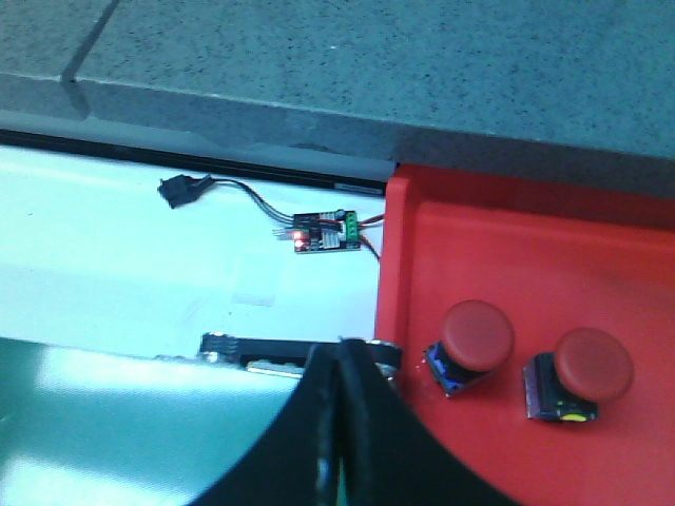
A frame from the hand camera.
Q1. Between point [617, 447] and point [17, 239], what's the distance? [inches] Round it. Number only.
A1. 17

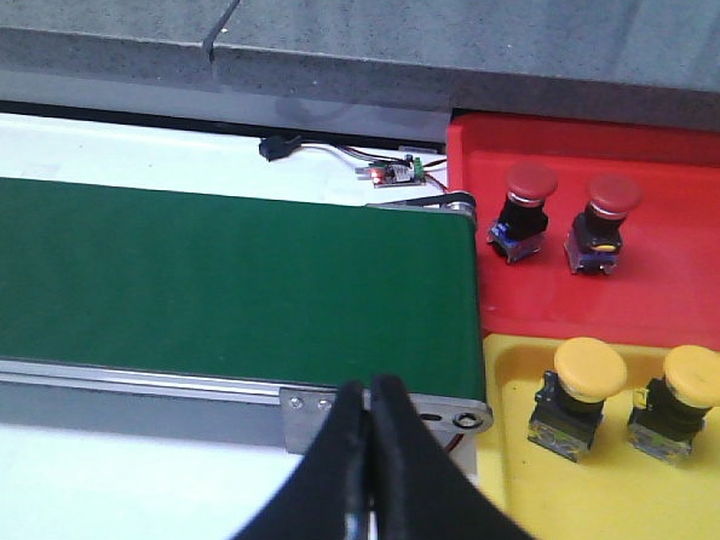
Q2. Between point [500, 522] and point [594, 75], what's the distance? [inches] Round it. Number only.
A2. 20

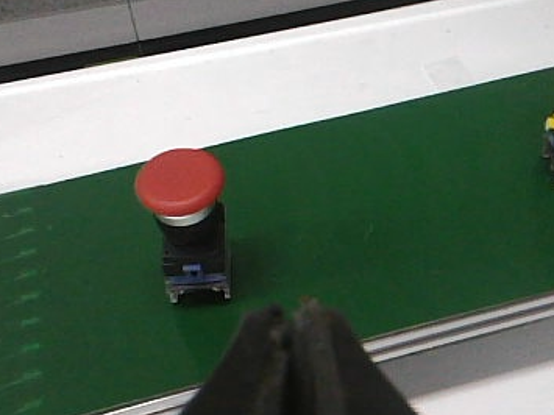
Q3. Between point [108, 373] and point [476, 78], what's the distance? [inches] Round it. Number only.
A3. 14

